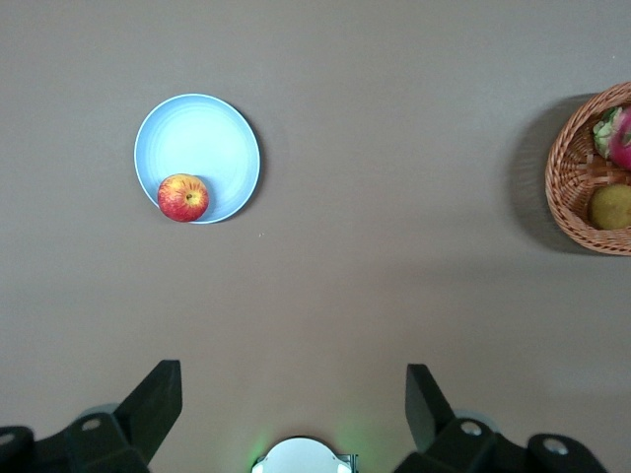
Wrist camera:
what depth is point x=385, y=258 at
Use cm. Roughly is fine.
approx. 64 cm

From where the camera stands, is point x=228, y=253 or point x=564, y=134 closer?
point x=564, y=134

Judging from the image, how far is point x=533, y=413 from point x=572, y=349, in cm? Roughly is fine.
approx. 14 cm

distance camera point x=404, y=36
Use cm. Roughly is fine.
approx. 57 cm

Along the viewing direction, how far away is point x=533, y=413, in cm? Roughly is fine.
approx. 68 cm

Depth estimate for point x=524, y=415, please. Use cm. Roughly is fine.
approx. 69 cm

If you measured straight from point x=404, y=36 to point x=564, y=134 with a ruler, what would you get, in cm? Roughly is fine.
approx. 27 cm

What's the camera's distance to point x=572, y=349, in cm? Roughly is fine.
approx. 66 cm

